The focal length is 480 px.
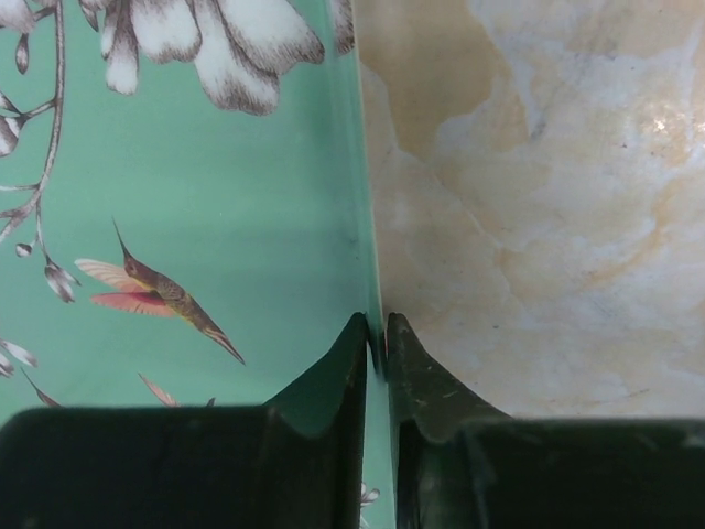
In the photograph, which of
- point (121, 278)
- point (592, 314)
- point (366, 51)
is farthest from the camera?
point (121, 278)

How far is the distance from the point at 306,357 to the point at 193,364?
0.059 meters

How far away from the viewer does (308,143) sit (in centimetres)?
11.8

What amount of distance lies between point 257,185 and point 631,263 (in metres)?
0.097

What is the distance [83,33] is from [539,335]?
14.2 cm

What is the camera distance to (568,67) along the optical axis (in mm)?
88

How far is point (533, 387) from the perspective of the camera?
14.4 centimetres

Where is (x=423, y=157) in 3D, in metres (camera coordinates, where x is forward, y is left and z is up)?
(0.110, -0.017, 0.025)

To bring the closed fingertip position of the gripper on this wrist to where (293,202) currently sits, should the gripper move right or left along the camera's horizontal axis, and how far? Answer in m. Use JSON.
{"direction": "left", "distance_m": 0.024}

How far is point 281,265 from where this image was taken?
5.84 inches

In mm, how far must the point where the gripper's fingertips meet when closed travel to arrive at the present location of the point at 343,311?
12

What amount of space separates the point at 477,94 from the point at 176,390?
0.619 ft

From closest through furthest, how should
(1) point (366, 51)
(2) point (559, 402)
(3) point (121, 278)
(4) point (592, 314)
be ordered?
(1) point (366, 51)
(4) point (592, 314)
(2) point (559, 402)
(3) point (121, 278)

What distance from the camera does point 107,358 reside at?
0.226 metres

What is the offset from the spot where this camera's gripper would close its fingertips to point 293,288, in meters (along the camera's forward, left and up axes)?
(0.004, 0.027, 0.012)

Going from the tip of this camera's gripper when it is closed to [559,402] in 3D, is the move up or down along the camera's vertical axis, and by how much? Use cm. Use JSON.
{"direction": "down", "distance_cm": 2.4}

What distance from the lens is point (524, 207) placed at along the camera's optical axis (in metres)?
0.108

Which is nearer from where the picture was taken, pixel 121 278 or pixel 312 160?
pixel 312 160

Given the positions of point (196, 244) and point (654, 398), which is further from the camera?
point (196, 244)

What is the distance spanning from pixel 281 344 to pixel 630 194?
121mm

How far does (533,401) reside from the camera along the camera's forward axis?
148 millimetres

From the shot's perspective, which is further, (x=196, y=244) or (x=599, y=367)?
(x=196, y=244)

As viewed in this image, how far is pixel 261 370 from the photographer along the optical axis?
0.619 feet

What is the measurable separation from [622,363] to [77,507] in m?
0.133

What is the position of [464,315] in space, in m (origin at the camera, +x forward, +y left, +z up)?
(0.135, -0.032, -0.015)

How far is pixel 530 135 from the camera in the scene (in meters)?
0.098

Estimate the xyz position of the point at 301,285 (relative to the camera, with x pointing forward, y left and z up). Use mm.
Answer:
(151, 16, -7)
